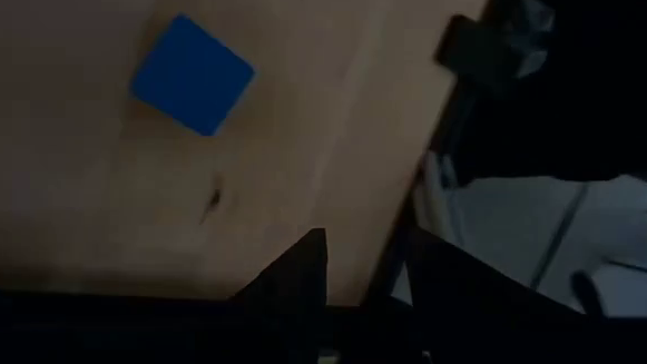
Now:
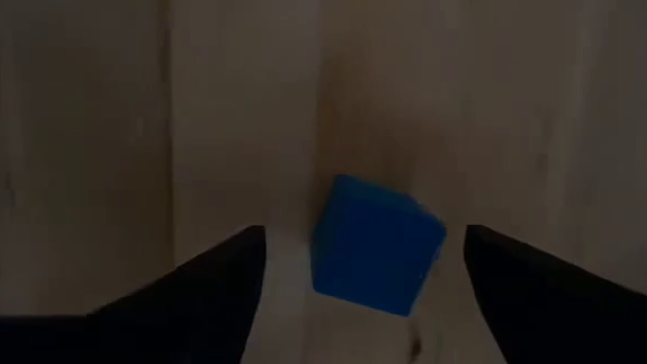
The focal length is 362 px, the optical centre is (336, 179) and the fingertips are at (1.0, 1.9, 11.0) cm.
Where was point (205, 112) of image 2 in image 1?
out of view
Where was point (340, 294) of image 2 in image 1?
[156, 100]
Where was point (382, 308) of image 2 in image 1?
[190, 125]
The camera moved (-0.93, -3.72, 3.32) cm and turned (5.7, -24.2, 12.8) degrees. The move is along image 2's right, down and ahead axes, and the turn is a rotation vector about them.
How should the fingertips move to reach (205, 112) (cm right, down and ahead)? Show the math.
Match in image 1: out of view, so can't triangulate
Depth by eye ~ 12.3 cm
Right of the camera = (x - centre x) * depth / focal length = (205 - 336) * 12.3 / 362 = -4.5 cm
Down from the camera = (y - centre y) * depth / focal length = (112 - 179) * 12.3 / 362 = -2.3 cm
From the fingertips = (right, down, depth) - fingertips = (-4.5, -2.3, 12.3) - (1.0, 1.9, 11.0) = (-5.5, -4.2, 1.3) cm
Is that point where the fingertips would close? no
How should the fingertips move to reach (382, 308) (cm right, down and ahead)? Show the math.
Match in image 1: (190, 125)
Lens distortion: small
With the camera's turn undone = (190, 125) rotated by (-5.7, 24.2, -12.8) degrees = (346, 179)
Shift in y = 179 - 308 = -129 px
Pixels from centre = 179 - 179 = 0 px
Depth = (focal length * move down - pixels from centre * move ahead) / shift = (362 * (-3.72) - 0 * 3.32) / (-129) = (-1346.64 - 0) / (-129) = -1346.64 / (-129) = 10.4 cm
Right of the camera = (x - centre x) * depth / focal length = (382 - 336) * 10.4 / 362 = 1.3 cm
Down from the camera = (y - centre y) * depth / focal length = (308 - 179) * 10.4 / 362 = 3.7 cm
From the fingertips = (right, down, depth) - fingertips = (1.3, 3.7, 10.4) - (1.0, 1.9, 11.0) = (0.3, 1.8, -0.6) cm
Is that point where the fingertips would close? maybe
